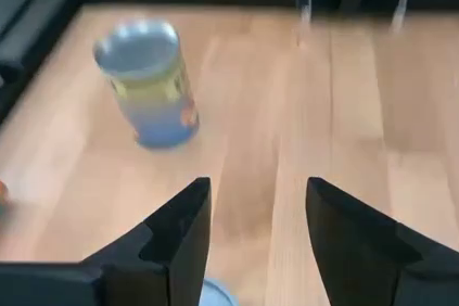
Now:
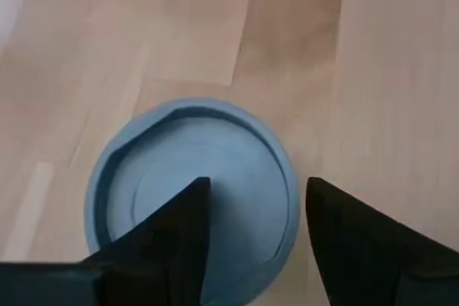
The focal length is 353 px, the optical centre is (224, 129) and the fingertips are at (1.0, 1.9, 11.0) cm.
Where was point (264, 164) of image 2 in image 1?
out of view
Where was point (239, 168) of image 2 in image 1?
out of view
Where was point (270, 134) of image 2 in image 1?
[230, 292]
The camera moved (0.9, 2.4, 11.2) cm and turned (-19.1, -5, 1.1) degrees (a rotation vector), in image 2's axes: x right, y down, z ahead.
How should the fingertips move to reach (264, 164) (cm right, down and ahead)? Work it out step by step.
In image 1: out of view, so can't triangulate
Depth ~ 10.8 cm
Right of the camera = (x - centre x) * depth / focal length = (264 - 224) * 10.8 / 353 = 1.2 cm
Down from the camera = (y - centre y) * depth / focal length = (164 - 129) * 10.8 / 353 = 1.1 cm
Offset = (right, down, depth) - fingertips = (1.2, 1.1, 10.8) - (1.0, 1.9, 11.0) = (0.2, -0.8, -0.2) cm
Between the fingers? yes
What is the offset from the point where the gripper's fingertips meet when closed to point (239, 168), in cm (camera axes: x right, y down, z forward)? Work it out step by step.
In image 1: out of view, so can't triangulate
Depth ~ 10.9 cm
Right of the camera = (x - centre x) * depth / focal length = (239 - 224) * 10.9 / 353 = 0.5 cm
Down from the camera = (y - centre y) * depth / focal length = (168 - 129) * 10.9 / 353 = 1.2 cm
Offset = (right, down, depth) - fingertips = (0.5, 1.2, 10.9) - (1.0, 1.9, 11.0) = (-0.5, -0.7, -0.1) cm
Between the fingers? yes
